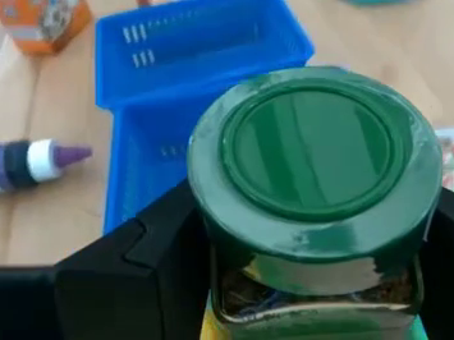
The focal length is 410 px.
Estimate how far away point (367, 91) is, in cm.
7.5
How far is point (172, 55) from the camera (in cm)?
37.7
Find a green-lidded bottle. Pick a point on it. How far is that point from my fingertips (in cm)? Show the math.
Where the fingertips would meet: pixel (301, 182), depth ≈ 10.9 cm
Green-lidded bottle: pixel (316, 161), depth ≈ 6.7 cm
Forward = object depth − fingertip depth = 6.7 − 10.9 = -4.2 cm
Right of the fingertips ≈ -0.2 cm
Down from the fingertips ≈ -1.0 cm
Distance = √(forward² + right² + down²) = √((-4.2)² + (-0.2)² + (-1.0)²) = 4.3 cm
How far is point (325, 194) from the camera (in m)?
0.062
